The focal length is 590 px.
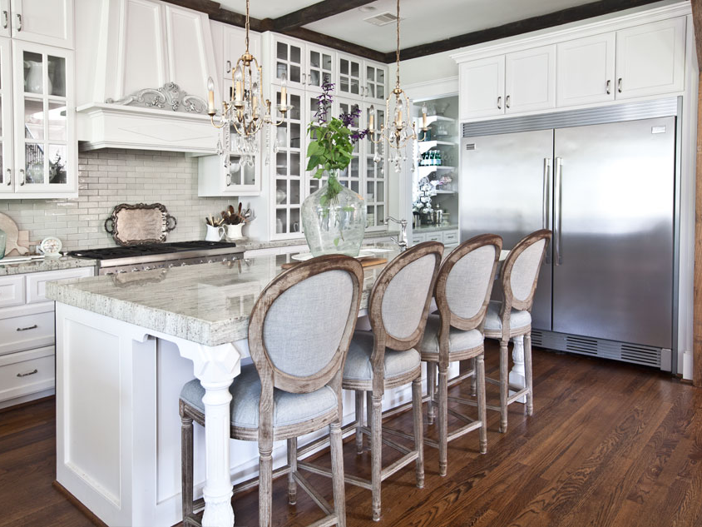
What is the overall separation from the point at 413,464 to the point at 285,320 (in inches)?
54.5

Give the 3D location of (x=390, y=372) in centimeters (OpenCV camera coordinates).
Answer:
(16, 43, 234)

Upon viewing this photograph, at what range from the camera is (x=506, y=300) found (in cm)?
309

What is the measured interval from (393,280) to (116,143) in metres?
2.48

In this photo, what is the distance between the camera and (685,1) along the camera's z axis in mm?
4109

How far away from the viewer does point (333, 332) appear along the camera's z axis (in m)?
1.90

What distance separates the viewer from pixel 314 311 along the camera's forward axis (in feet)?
5.86

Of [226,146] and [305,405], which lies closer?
[305,405]

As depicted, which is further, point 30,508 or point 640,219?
point 640,219

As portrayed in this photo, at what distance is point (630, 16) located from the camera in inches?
163

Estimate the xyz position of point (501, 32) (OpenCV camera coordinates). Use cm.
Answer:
(133, -205, 528)

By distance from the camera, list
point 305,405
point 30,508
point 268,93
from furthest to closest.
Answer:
point 268,93 → point 30,508 → point 305,405

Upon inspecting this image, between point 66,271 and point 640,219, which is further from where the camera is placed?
point 640,219

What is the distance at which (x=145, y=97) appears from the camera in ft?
13.2

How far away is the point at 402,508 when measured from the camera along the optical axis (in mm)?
2347

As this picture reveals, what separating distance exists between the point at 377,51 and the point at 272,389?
5084mm

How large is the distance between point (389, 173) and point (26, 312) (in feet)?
12.8

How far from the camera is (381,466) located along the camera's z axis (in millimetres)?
2481

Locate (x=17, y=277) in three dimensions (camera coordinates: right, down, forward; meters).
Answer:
(-1.93, 0.08, 3.36)

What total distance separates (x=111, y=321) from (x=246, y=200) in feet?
10.7

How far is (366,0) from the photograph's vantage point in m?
4.29

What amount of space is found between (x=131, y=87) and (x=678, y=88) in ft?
12.1

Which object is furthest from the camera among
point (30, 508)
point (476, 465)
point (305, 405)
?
point (476, 465)
